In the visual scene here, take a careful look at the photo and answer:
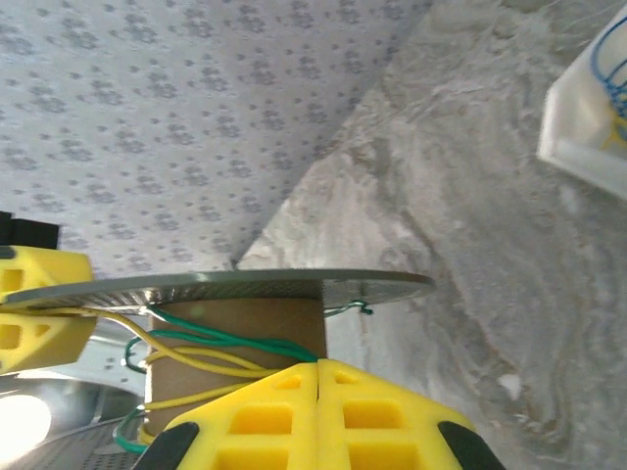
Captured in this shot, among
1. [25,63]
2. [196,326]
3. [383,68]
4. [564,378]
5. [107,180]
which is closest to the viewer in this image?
[196,326]

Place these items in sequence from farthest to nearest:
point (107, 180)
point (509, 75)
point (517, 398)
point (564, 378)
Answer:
1. point (107, 180)
2. point (509, 75)
3. point (517, 398)
4. point (564, 378)

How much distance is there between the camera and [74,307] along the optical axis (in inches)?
6.29

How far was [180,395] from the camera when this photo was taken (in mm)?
172

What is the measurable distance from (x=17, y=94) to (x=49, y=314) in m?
0.60

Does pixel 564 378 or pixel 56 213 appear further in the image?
pixel 56 213

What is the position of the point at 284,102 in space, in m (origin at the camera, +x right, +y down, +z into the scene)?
(-0.057, -0.252, 0.723)

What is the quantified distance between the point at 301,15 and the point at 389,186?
0.35 m

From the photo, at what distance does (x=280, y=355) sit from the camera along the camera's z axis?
18.1cm

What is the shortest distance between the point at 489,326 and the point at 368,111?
1.434 feet

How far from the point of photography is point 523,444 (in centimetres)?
31.1

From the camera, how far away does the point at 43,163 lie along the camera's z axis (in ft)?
2.12

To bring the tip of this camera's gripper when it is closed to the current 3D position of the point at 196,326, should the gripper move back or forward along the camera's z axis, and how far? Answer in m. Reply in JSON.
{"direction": "forward", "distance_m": 0.077}

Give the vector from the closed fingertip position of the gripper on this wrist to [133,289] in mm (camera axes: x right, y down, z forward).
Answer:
(-63, -17, 37)

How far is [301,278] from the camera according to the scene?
132 mm

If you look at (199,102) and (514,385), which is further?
(199,102)

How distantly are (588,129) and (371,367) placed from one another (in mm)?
330

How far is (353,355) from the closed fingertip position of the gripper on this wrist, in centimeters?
41.1

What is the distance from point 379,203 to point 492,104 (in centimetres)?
19.2

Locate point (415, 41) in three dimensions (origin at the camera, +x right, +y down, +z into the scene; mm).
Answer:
(172, -330, 645)

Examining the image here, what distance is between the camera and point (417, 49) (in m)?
0.63

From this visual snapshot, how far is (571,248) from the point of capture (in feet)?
1.11

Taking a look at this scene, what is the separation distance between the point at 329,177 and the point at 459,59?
0.27 m

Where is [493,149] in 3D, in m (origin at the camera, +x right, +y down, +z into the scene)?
(0.208, -0.100, 0.443)

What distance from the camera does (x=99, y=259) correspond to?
772 millimetres

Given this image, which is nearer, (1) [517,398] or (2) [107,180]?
(1) [517,398]

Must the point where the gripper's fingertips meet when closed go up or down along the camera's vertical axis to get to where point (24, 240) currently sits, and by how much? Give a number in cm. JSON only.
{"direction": "up", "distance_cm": 3.3}
